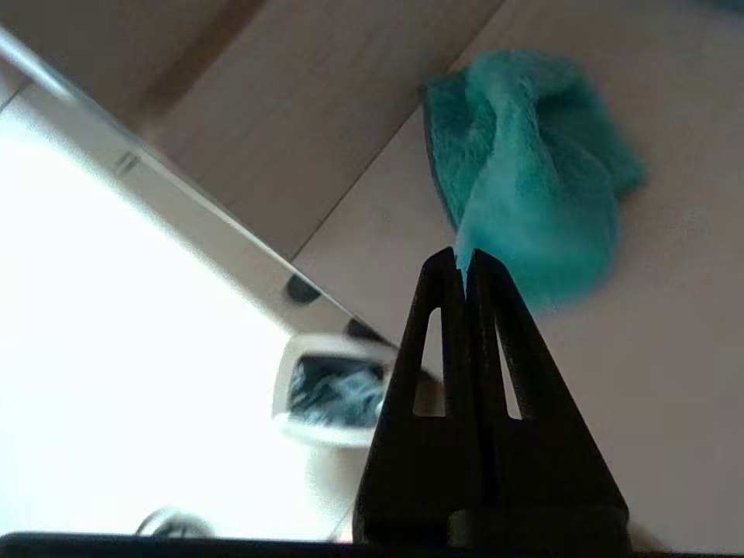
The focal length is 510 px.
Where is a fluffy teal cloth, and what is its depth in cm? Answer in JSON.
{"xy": [537, 169], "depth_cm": 25.8}
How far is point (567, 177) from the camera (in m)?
0.272
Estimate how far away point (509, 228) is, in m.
0.273
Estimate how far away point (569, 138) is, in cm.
31.6
